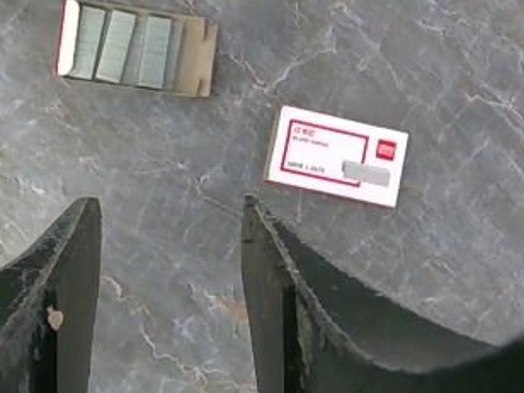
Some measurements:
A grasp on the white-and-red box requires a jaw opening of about 0.038 m.
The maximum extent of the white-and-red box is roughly 0.068 m.
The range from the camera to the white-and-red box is 0.339 m.
